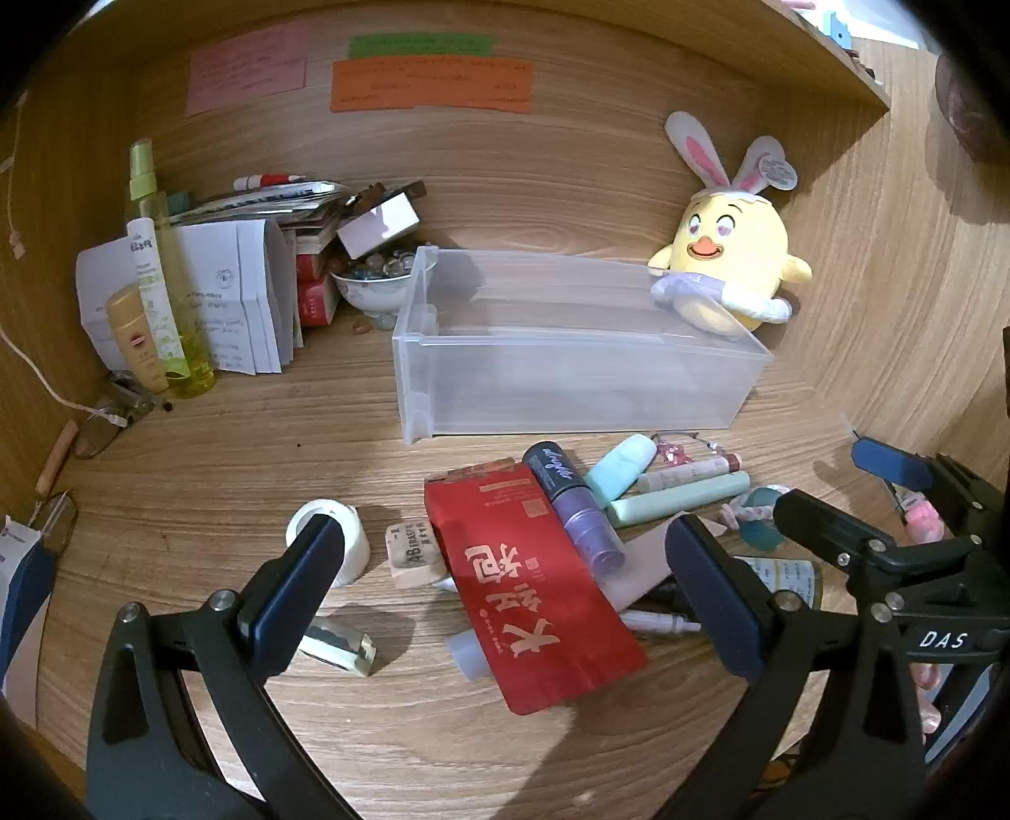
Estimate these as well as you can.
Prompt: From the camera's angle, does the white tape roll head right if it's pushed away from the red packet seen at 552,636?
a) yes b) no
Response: b)

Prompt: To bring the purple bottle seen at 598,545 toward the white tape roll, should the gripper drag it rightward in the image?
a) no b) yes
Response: a)

